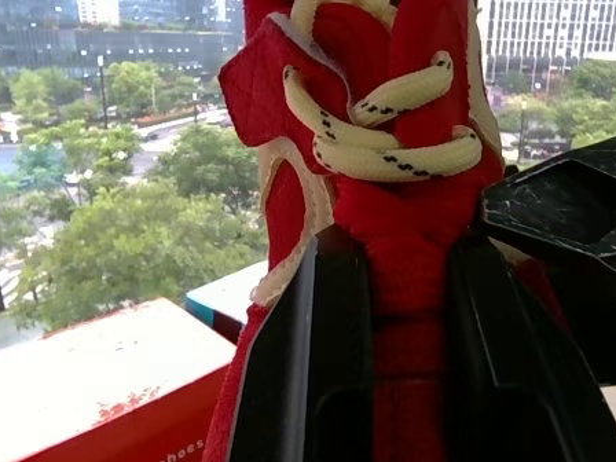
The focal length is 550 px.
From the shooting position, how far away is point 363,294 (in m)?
0.07

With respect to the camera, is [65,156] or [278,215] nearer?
[278,215]

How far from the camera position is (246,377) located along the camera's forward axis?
64mm

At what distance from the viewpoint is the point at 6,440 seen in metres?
0.39

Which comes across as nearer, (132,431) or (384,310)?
(384,310)

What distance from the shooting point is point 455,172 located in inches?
3.17

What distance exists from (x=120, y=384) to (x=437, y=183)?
42.0 centimetres

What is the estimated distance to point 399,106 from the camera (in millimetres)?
81

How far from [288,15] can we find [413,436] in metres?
0.08

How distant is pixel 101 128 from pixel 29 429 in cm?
65.7

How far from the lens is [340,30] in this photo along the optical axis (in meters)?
0.09

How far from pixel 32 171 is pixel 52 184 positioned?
1.49 inches

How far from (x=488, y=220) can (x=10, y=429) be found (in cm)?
41.9

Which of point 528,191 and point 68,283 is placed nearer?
point 528,191

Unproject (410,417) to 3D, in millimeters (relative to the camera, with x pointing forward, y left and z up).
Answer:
(71, -13, -24)

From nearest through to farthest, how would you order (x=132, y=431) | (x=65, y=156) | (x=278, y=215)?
(x=278, y=215) < (x=132, y=431) < (x=65, y=156)

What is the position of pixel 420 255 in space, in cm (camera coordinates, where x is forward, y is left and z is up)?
(7.5, -1.6, -0.3)

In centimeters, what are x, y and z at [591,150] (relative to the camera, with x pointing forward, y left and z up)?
(9.2, -5.0, 1.4)

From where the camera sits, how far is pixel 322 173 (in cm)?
9.3

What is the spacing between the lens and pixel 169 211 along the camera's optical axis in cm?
104.6

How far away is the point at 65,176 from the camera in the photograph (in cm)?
93.4

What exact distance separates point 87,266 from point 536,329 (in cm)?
101.4

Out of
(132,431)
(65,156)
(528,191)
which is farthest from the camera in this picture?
(65,156)
